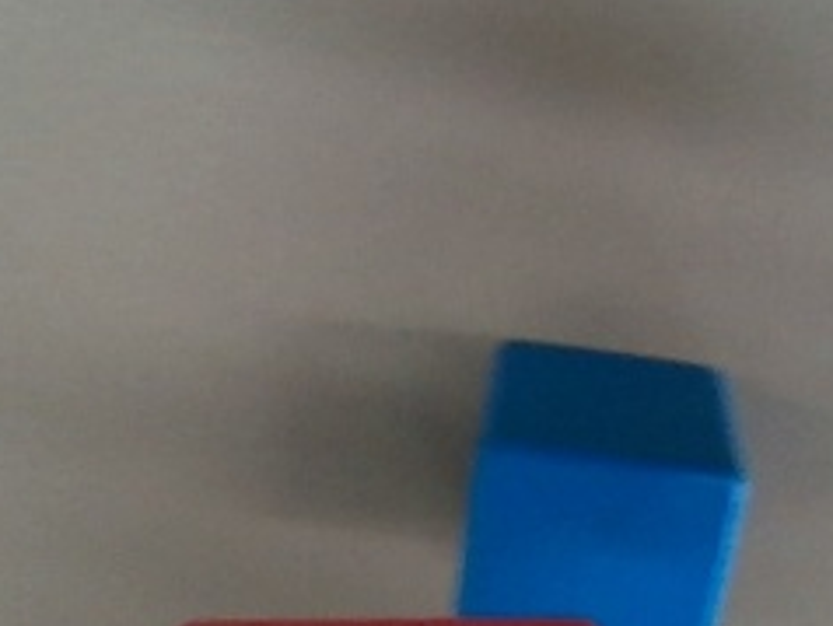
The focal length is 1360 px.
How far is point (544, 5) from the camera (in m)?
0.262
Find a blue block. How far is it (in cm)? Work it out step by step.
Position in the image: (607, 480)
Edges: (474, 489), (736, 538)
Apparent span = √((736 - 474)² + (538 - 489)²) = 267 px
Actual span ≈ 4.9 cm
Depth = focal length · actual span / apparent span = 1360 · 4.9 / 267 = 25.0 cm
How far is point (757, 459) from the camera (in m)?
0.297
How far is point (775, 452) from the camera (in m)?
0.296
